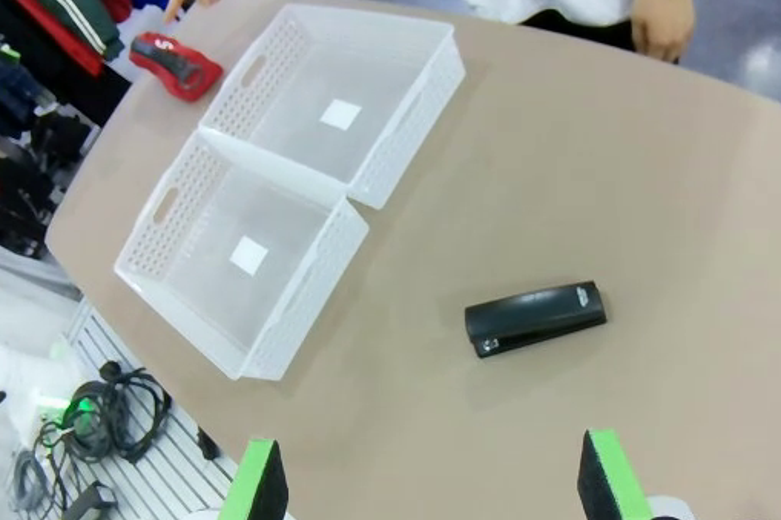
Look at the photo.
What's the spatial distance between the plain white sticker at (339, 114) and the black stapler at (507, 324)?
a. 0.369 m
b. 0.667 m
a.
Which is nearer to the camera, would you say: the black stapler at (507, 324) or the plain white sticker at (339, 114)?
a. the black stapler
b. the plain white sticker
a.
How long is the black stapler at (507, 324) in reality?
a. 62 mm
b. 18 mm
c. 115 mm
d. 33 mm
c.
